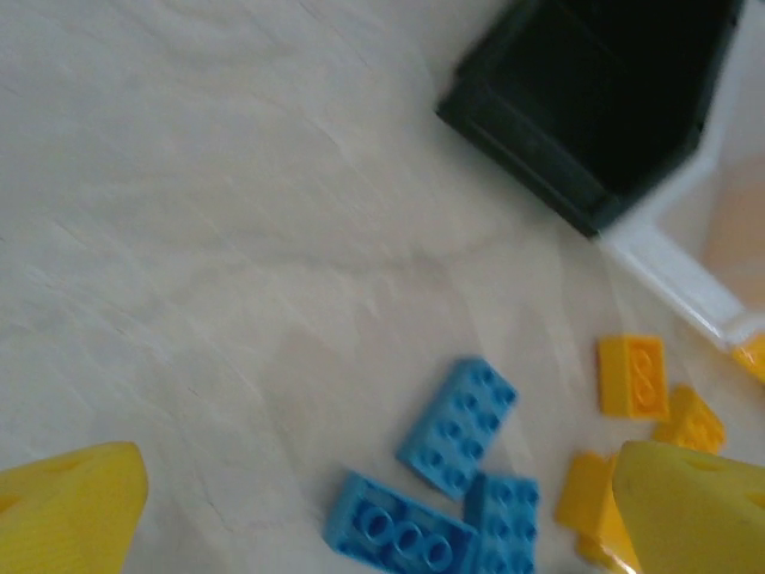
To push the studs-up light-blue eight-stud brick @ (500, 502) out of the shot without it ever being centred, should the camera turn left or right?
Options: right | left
left
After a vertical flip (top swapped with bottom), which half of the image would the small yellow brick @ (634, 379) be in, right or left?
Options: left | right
right
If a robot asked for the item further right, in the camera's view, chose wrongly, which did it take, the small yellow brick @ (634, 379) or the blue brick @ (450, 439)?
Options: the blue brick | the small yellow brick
the blue brick
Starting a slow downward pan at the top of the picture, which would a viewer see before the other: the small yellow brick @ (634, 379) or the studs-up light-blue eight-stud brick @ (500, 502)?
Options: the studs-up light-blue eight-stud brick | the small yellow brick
the small yellow brick
